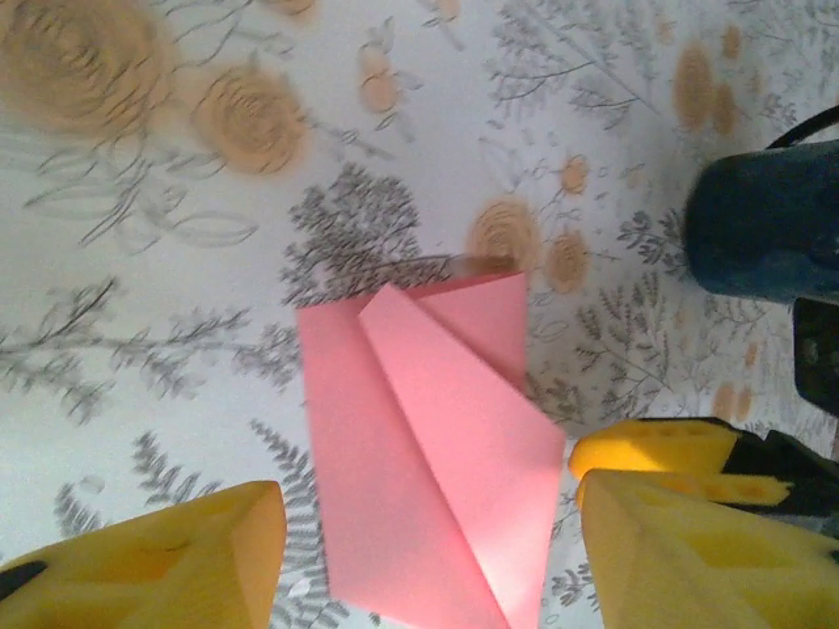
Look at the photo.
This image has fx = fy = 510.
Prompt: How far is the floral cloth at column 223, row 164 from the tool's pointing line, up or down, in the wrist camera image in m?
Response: 0.049 m up

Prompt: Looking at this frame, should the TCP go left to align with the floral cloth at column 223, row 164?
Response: yes

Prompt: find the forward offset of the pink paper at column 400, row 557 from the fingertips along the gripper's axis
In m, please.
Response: 0.062 m

